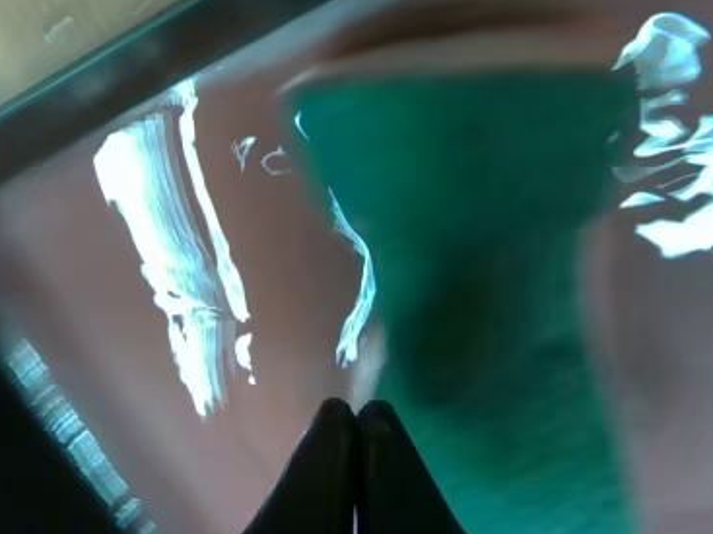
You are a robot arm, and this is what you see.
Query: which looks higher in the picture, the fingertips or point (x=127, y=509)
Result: the fingertips
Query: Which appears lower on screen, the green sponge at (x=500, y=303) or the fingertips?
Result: the fingertips
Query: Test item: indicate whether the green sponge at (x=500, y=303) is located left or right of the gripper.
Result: right
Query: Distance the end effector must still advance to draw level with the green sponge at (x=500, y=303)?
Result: 3.5 centimeters
